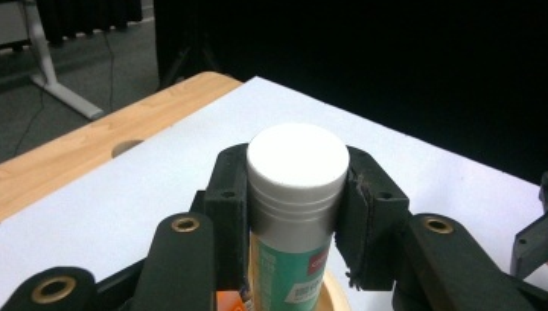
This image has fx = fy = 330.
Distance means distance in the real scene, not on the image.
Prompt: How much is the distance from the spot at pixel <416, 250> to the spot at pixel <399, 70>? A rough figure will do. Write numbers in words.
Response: Forty inches.

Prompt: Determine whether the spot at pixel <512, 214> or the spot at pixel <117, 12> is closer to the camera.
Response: The spot at pixel <512, 214>.

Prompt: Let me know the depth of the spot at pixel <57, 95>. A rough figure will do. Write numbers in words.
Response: Fifty-seven inches.

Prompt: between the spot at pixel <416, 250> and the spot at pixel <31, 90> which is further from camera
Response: The spot at pixel <31, 90>.

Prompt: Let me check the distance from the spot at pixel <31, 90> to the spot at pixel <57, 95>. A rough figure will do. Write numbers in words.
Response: Seven inches.

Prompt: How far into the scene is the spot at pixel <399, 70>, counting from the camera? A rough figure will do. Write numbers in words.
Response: Thirty-eight inches.

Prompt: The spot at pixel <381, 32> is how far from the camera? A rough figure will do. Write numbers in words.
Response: Thirty-eight inches.

